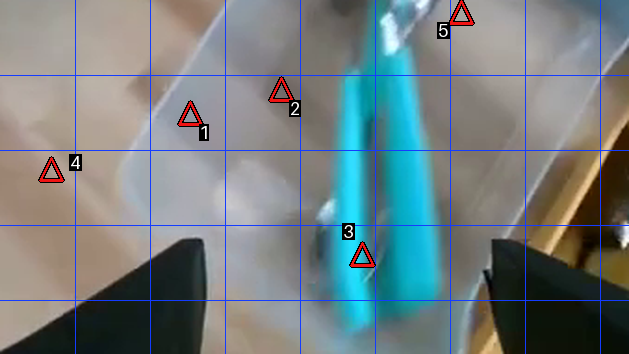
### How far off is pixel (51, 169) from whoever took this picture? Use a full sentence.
Measured from the camera, pixel (51, 169) is 29.9 cm away.

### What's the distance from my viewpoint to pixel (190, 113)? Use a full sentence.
In this image, the depth of pixel (190, 113) is roughly 29.9 cm.

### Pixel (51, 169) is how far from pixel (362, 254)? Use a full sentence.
Taking depth into account, pixel (362, 254) and pixel (51, 169) are 16.5 cm apart.

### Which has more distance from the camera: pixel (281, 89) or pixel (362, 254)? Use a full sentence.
Measured from the camera, the farther of pixel (362, 254) and pixel (281, 89) is pixel (281, 89).

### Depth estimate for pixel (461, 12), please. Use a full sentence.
The depth of pixel (461, 12) is 29.9 cm.

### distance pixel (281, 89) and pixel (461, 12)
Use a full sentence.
Pixel (281, 89) and pixel (461, 12) are 9.8 cm apart.

